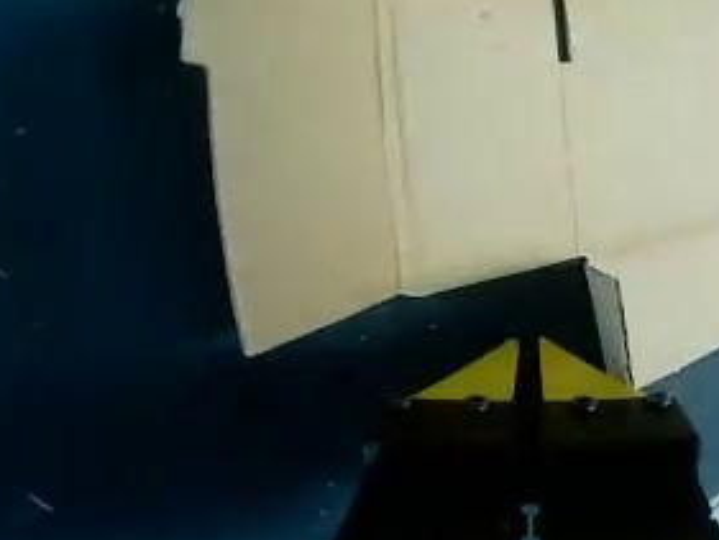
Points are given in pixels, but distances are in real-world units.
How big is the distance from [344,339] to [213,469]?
4.2cm

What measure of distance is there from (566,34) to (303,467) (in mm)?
115

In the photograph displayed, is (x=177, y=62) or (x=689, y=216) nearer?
(x=177, y=62)

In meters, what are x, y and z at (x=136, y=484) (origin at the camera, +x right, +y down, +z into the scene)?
(-0.051, 0.048, 0.105)

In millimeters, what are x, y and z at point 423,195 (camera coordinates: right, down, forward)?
(13, -15, 108)

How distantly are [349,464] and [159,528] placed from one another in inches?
1.90

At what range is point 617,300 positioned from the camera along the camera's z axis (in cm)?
11.8

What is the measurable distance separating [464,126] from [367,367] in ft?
0.18

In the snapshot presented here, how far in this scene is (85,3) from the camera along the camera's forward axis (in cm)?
8.5

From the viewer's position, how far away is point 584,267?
0.400 ft

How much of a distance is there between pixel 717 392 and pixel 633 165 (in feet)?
0.28

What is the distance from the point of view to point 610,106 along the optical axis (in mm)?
115

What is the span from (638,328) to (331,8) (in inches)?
4.30

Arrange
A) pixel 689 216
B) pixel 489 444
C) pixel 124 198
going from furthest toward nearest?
pixel 689 216 > pixel 124 198 > pixel 489 444

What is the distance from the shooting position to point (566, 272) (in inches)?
4.75

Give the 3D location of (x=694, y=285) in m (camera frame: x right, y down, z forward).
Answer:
(0.094, 0.008, 0.133)

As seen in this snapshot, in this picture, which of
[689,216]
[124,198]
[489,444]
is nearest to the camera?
[489,444]

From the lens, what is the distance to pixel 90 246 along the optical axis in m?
0.10

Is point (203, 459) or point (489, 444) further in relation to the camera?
point (203, 459)

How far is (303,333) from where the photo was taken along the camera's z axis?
108 mm

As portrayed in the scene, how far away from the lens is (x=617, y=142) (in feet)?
0.39

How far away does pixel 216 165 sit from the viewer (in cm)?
9.8

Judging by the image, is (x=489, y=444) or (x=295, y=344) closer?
(x=489, y=444)
